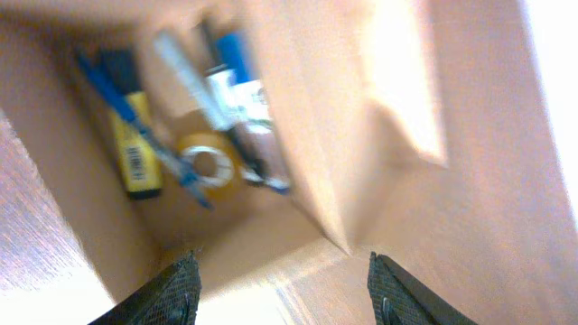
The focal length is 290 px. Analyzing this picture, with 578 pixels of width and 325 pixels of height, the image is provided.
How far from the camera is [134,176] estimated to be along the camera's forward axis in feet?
0.761

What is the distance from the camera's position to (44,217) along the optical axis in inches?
9.25

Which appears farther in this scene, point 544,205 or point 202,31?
point 544,205

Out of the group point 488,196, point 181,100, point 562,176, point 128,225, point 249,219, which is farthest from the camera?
point 562,176

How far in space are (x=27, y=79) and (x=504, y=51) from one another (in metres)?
0.424

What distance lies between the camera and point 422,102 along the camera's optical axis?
0.257 metres

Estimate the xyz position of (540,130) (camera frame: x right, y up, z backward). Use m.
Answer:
(0.314, 0.038, -0.358)

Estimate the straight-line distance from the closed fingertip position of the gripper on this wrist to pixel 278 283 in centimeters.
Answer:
22.9

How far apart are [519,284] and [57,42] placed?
58.5 cm

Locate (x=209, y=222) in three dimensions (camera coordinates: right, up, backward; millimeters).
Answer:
(-71, -56, -271)

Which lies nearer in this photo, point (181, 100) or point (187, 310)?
point (187, 310)

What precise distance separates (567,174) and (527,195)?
6.8 centimetres

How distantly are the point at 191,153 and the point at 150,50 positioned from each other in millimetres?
88

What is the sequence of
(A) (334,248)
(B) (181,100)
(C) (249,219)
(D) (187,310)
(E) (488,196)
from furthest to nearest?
(E) (488,196), (C) (249,219), (B) (181,100), (A) (334,248), (D) (187,310)

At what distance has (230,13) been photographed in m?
0.240

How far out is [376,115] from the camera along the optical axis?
0.295 metres

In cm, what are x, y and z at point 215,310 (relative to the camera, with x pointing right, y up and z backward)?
(-7.1, -14.8, -29.0)

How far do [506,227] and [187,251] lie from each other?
391mm

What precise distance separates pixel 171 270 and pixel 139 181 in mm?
179

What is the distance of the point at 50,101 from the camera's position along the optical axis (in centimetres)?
17.6

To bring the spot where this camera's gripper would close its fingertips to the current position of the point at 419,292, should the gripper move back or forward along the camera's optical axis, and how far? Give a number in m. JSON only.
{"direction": "back", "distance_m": 0.027}

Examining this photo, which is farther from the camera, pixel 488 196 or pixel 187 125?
pixel 488 196

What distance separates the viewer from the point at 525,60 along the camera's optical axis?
33.1 centimetres

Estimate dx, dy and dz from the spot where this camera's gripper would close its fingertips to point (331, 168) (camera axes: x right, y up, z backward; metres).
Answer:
(0.031, 0.030, -0.104)

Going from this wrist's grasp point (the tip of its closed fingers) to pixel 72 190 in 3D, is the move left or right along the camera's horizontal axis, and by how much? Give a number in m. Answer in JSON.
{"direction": "left", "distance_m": 0.121}

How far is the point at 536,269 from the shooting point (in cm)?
40.9

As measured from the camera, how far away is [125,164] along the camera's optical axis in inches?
8.99
